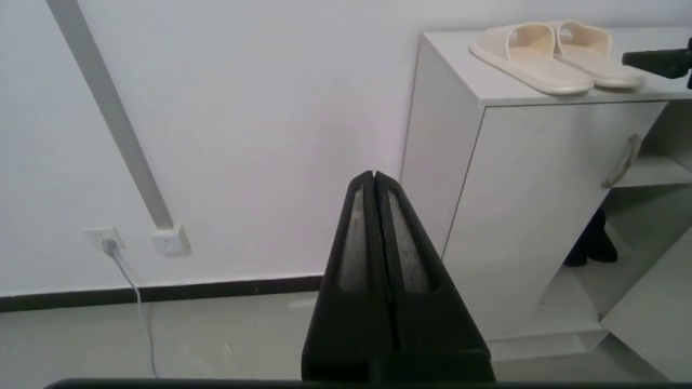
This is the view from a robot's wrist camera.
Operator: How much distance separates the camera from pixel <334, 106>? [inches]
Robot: Pixel <334, 106> has a depth from the camera of 23.4 inches.
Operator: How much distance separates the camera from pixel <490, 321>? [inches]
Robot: Pixel <490, 321> has a depth from the camera of 27.1 inches.
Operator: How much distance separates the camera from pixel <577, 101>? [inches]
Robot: Pixel <577, 101> has a depth from the camera of 14.6 inches.
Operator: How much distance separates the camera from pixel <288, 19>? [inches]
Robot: Pixel <288, 19> has a depth from the camera of 19.9 inches.
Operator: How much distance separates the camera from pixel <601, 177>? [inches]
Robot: Pixel <601, 177> has a depth from the camera of 17.8 inches.
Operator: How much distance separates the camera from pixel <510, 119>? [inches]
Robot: Pixel <510, 119> has a depth from the camera of 14.6 inches.
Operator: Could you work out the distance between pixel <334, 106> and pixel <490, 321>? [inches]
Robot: The real-world distance between pixel <334, 106> and pixel <490, 321> is approximately 20.0 inches.
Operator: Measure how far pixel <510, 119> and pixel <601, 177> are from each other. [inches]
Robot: Going straight from pixel <510, 119> to pixel <601, 177> covers 7.3 inches.
